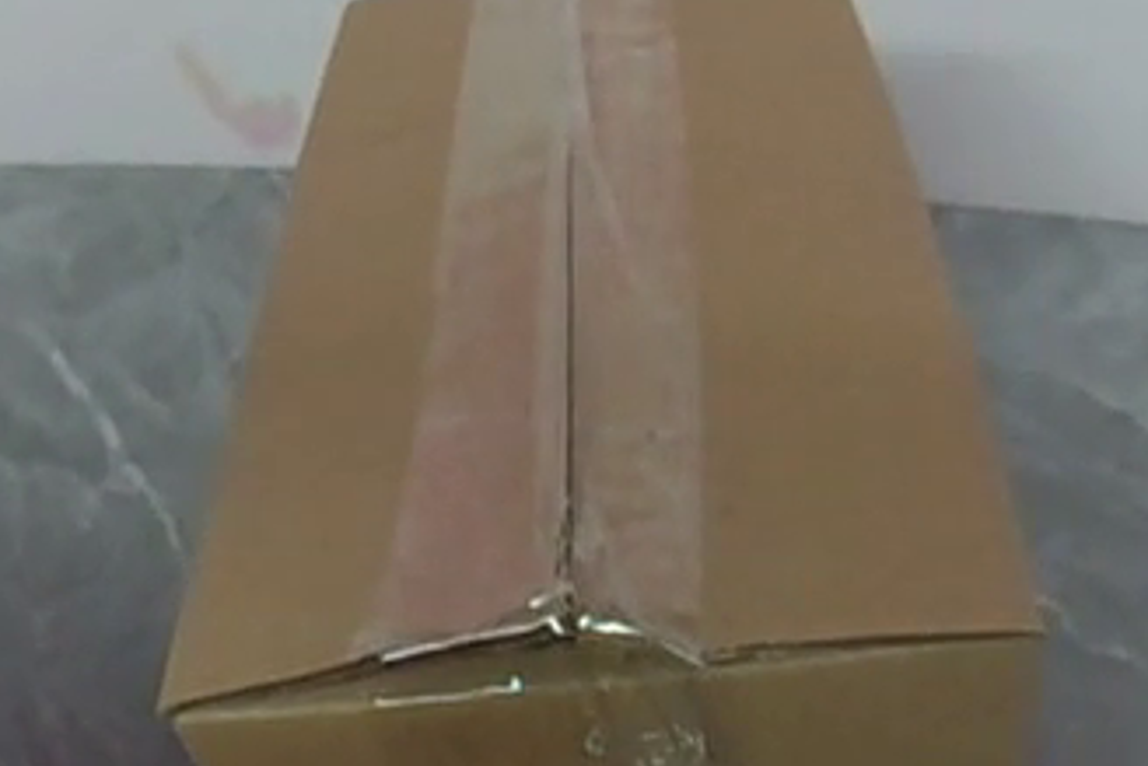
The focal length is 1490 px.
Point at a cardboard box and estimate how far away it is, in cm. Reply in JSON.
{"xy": [603, 676], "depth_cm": 20.1}
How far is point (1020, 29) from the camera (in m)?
0.482
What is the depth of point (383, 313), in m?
0.267
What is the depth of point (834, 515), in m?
0.204
